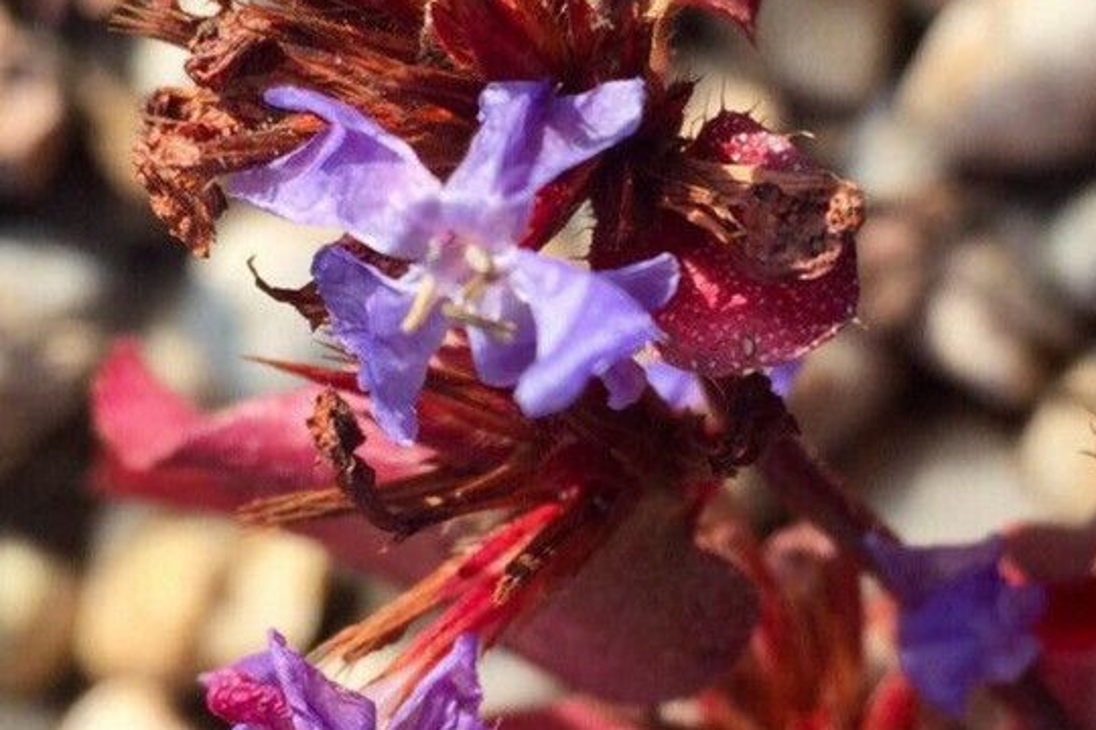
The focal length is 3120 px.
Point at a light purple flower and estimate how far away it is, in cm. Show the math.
Location: (467, 248)
Opposite edges: (232, 175), (658, 333)
Span in the image = sqrt((658 - 232)^2 + (333 - 175)^2) = 454 px
Physical span ≈ 1.9 cm
Distance = focal length * physical span / span in the image = 3120 * 1.9 / 454 = 13.1 cm
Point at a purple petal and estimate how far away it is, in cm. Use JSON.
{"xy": [348, 179], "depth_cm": 12.8}
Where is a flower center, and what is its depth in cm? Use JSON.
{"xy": [457, 288], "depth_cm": 12.6}
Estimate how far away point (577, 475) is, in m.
0.152
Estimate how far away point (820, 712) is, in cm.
19.8
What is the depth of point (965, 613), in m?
0.163
